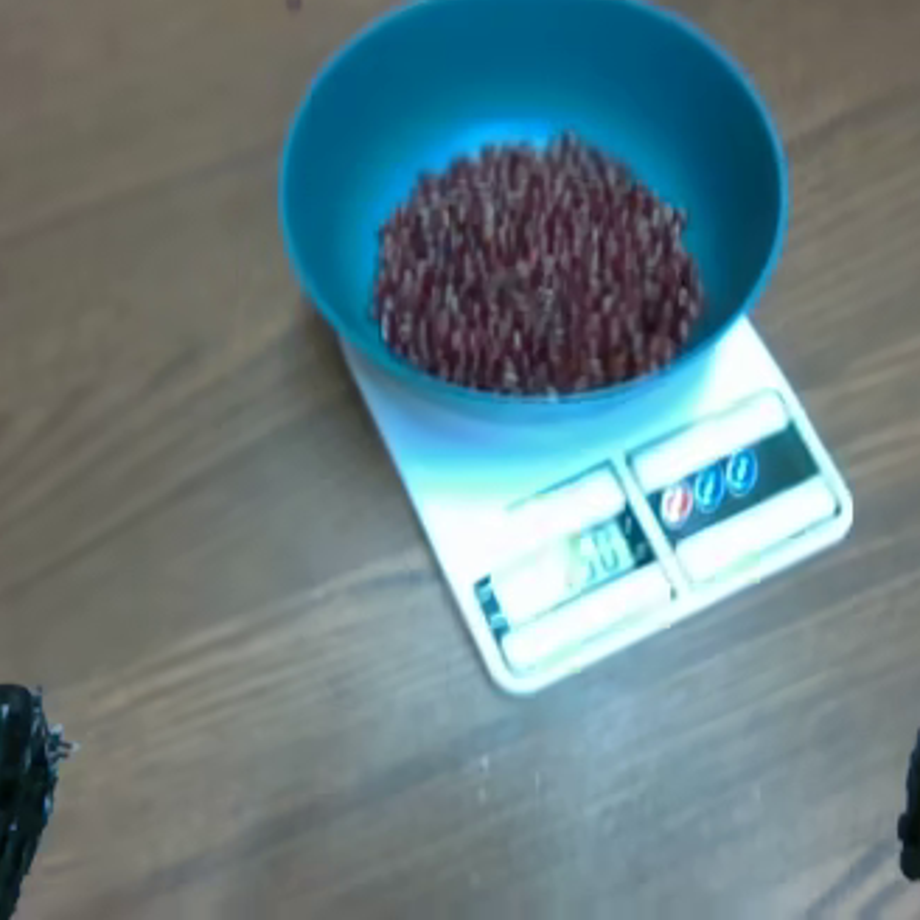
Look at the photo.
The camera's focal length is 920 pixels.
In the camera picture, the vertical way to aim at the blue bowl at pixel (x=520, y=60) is up.
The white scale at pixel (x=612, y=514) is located 9.9 inches from the end effector's fingertips.
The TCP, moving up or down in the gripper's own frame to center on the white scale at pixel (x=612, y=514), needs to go 4.4 inches down.
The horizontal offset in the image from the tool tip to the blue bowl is 0.4 inches to the right.
